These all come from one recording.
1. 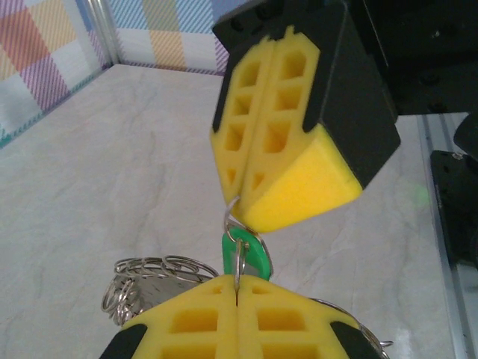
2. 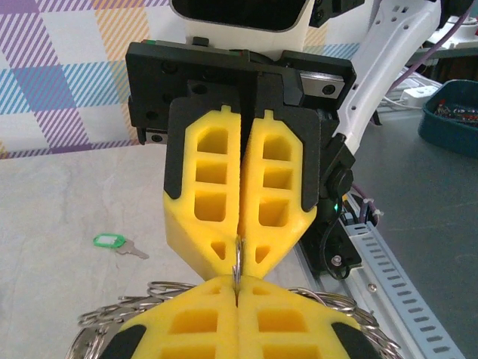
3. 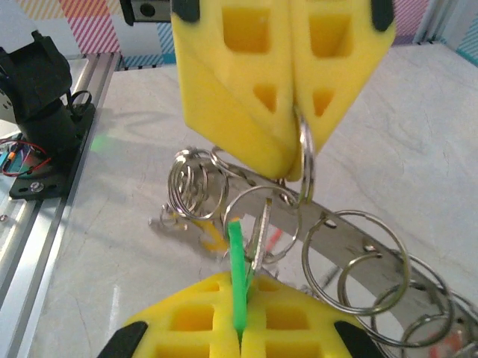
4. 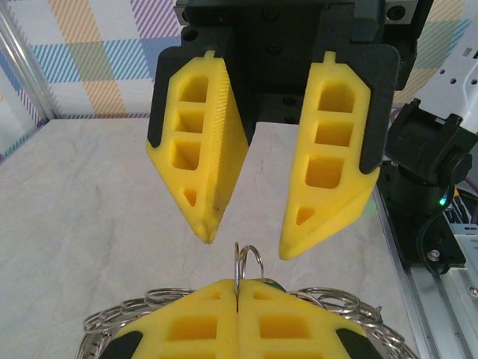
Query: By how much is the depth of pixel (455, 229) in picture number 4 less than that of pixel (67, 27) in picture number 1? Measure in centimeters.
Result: 25 cm
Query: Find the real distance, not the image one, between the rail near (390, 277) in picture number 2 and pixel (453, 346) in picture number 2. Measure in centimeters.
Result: About 9 cm
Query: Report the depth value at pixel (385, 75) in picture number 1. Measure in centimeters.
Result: About 11 cm
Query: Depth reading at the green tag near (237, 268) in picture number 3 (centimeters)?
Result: About 6 cm
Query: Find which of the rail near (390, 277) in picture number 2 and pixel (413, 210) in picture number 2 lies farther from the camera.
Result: Pixel (413, 210) in picture number 2
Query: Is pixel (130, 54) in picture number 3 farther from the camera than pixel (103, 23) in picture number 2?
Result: Yep
